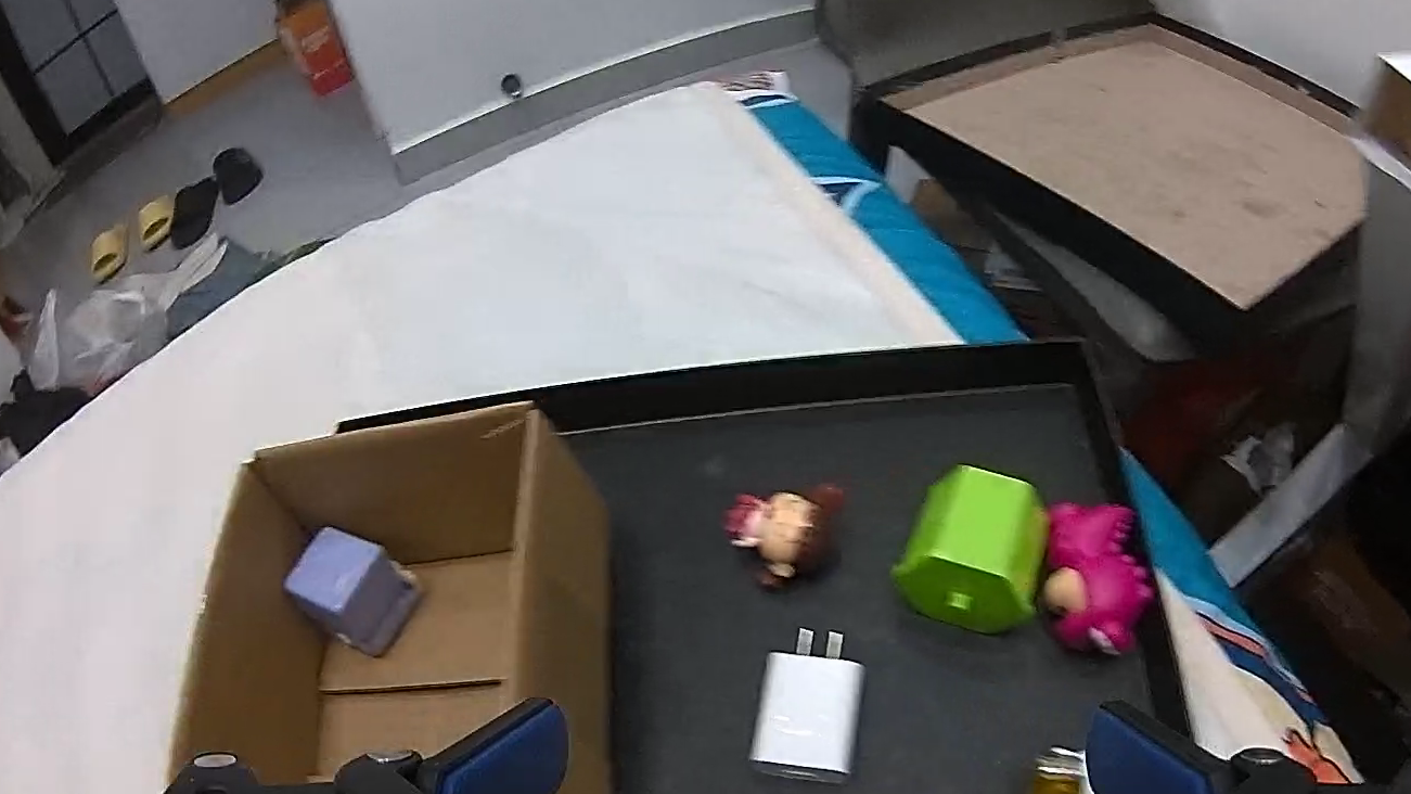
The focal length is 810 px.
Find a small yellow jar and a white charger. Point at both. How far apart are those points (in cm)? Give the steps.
Small yellow jar: at (1052, 792), depth ≈ 28.5 cm
White charger: at (806, 716), depth ≈ 31.1 cm
Difference in the image plane ≈ 9.7 cm
Depth difference = 31.1 − 28.5 = 2.6 cm
Straight-line distance = √(difference in the image plane² + depth difference²) = √(9.7² + 2.6²) = 10.0 cm
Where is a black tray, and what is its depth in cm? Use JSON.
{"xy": [693, 444], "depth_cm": 40.8}
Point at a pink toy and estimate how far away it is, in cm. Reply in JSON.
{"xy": [1098, 583], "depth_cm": 31.9}
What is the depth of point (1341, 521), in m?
0.630
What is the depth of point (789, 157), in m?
0.523
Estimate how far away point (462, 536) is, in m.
0.352
